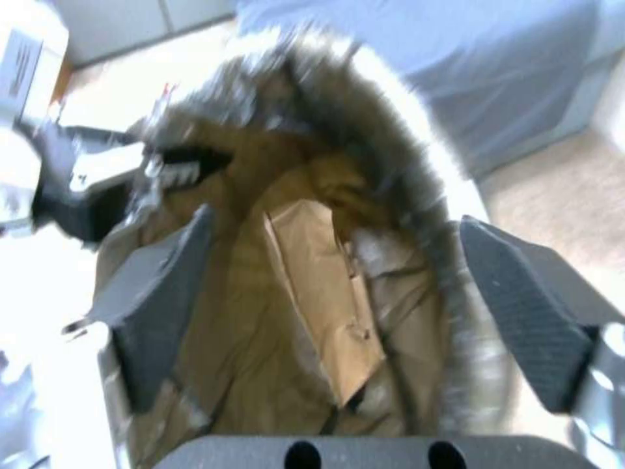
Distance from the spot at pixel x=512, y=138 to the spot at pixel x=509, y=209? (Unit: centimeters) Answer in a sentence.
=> The 3D distance between the spot at pixel x=509, y=209 and the spot at pixel x=512, y=138 comes to 11 cm.
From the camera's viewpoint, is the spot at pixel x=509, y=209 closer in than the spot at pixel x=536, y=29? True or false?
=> False
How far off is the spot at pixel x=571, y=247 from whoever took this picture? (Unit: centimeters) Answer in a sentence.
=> The spot at pixel x=571, y=247 has a depth from the camera of 60 cm.
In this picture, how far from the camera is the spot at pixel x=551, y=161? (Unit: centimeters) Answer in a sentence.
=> The spot at pixel x=551, y=161 appears at a camera distance of 73 cm.
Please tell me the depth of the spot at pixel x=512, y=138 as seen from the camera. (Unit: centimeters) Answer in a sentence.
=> The spot at pixel x=512, y=138 sits 65 cm from the camera.
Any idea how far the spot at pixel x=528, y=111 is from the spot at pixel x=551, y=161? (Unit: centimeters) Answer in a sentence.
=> In the real scene, the spot at pixel x=528, y=111 and the spot at pixel x=551, y=161 are separated by 17 cm, point to point.
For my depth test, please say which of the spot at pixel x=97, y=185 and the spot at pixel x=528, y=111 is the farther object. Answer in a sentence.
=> Of the spot at pixel x=97, y=185 and the spot at pixel x=528, y=111, the one sitting further away is the spot at pixel x=528, y=111.
